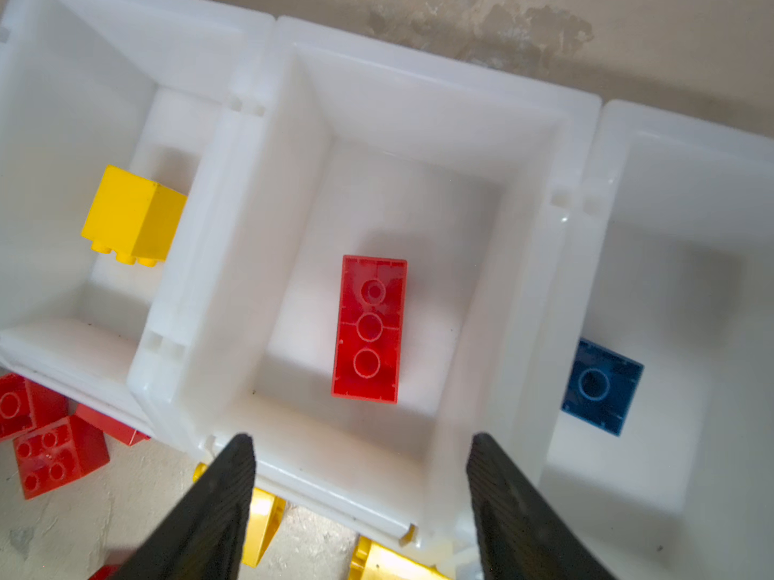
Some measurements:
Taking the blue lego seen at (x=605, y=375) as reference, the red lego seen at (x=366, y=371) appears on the left side in the photo.
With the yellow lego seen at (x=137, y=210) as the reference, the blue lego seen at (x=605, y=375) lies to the right in the picture.
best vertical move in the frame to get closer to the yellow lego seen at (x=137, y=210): up
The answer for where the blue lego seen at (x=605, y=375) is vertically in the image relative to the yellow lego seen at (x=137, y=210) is down.
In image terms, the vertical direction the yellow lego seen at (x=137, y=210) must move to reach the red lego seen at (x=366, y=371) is down.
